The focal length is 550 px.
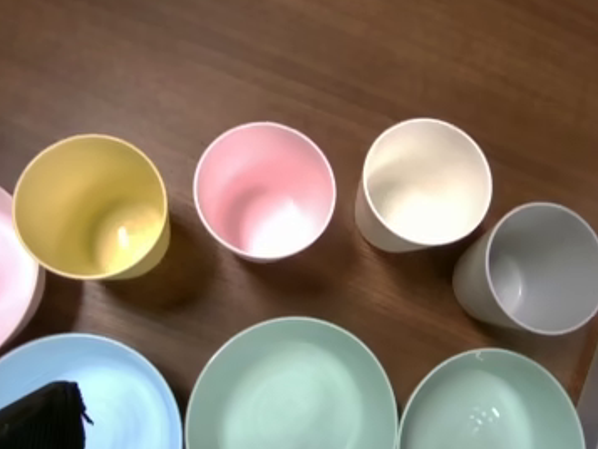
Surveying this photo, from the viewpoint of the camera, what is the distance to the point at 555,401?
0.329 meters

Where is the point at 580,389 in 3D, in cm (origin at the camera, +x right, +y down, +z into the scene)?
(20.0, 11.7, 36.9)

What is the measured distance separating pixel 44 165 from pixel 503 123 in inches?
12.52

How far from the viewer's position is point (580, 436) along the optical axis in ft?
1.042

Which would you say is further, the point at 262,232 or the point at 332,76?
the point at 332,76

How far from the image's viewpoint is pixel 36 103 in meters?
0.388

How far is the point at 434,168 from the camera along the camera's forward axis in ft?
1.146

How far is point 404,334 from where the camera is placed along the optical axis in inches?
14.54

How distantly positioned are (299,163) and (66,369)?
0.190 meters

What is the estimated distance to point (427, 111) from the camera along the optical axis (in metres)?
0.409

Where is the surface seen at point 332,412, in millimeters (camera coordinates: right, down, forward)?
(23, 122, 354)

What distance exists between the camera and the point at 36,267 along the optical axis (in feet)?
1.121

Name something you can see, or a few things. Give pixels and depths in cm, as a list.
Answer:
- light-blue bowl (113, 407): 34.6 cm

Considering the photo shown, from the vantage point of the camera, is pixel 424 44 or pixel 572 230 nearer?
pixel 572 230

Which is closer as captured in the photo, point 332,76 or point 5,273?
point 5,273

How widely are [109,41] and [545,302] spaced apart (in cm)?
35.5

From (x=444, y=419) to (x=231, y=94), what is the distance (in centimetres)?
27.1

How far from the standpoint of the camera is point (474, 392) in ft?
1.186
